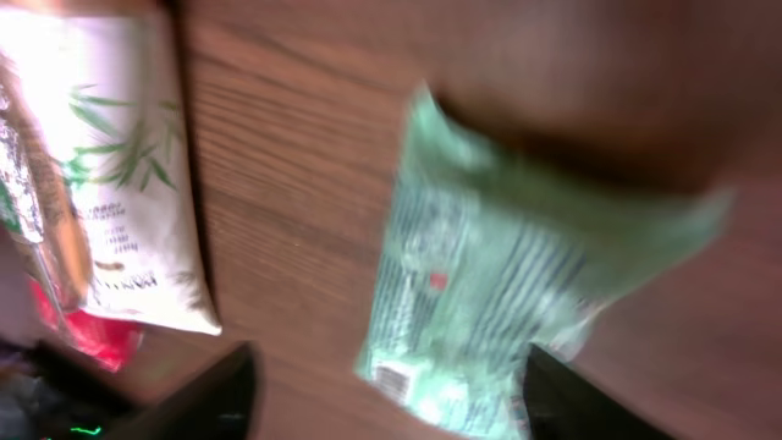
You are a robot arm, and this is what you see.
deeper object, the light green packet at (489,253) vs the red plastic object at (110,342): the red plastic object
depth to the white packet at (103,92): 13cm
